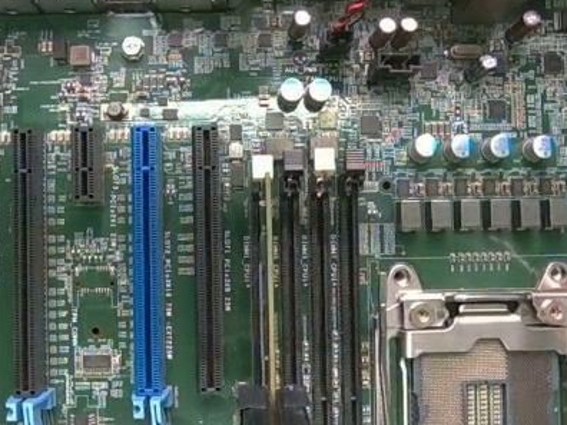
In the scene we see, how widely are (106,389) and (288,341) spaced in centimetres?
6.5

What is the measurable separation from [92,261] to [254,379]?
7.0cm

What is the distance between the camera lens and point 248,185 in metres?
0.20

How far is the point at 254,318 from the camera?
195 millimetres

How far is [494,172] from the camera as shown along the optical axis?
0.21 metres

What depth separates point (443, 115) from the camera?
20.5 centimetres

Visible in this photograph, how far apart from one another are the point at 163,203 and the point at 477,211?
0.11 m

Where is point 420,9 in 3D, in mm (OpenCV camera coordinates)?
(49, -73, 207)

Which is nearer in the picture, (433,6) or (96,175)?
(96,175)

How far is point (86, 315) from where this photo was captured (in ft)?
0.63

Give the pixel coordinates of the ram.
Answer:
(271, 276)

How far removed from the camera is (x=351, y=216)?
0.652 ft

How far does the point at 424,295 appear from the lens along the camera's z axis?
0.648 ft

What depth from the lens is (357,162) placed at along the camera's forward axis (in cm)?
18.3

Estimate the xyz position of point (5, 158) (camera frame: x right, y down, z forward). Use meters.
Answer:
(-0.098, -0.019, 0.192)

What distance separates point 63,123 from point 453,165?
13.8 centimetres
